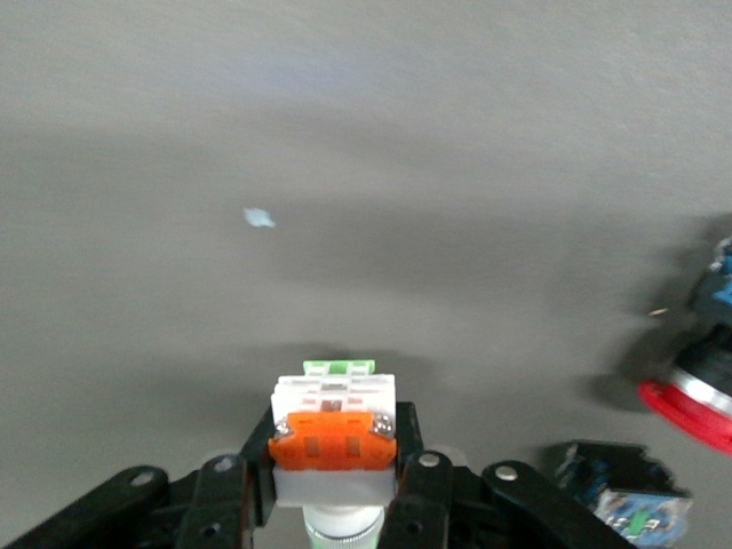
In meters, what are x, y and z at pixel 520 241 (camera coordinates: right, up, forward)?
(0.053, 0.013, 0.156)

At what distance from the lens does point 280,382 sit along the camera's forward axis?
13.9 cm

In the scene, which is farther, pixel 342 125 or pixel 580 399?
pixel 580 399

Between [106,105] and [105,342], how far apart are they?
8.6cm

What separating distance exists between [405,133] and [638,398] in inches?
5.62

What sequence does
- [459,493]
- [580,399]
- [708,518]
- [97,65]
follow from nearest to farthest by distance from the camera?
1. [459,493]
2. [97,65]
3. [580,399]
4. [708,518]

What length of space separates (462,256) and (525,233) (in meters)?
0.023

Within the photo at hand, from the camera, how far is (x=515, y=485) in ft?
0.342

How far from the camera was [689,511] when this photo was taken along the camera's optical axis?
0.203 m

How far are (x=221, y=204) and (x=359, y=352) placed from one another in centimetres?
7.4

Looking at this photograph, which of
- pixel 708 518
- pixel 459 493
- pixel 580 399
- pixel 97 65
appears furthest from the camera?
pixel 708 518

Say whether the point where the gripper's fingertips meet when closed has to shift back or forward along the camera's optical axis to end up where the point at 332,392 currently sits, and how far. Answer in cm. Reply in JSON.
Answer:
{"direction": "back", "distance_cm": 3.2}

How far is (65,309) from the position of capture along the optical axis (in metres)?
0.162

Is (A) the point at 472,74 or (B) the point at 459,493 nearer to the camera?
(B) the point at 459,493

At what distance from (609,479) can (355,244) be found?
0.130 m

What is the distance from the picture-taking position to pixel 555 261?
15.9 cm

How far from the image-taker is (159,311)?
16.3 centimetres

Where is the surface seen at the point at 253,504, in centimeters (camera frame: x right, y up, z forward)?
(-3.1, -6.0, 11.7)

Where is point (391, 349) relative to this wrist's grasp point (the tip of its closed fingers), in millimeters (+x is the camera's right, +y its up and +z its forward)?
(19, 35, 6)

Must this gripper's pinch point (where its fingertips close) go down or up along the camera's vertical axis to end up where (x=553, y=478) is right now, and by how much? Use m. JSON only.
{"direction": "down", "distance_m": 0.026}

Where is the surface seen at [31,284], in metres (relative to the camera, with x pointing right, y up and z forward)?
(-0.122, -0.002, 0.159)

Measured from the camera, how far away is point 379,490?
0.426ft

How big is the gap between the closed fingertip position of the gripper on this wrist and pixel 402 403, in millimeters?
30

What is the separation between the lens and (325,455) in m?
0.127

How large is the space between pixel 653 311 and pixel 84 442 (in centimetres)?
23.4

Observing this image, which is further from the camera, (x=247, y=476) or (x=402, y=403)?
(x=402, y=403)

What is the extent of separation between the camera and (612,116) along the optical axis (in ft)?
0.464
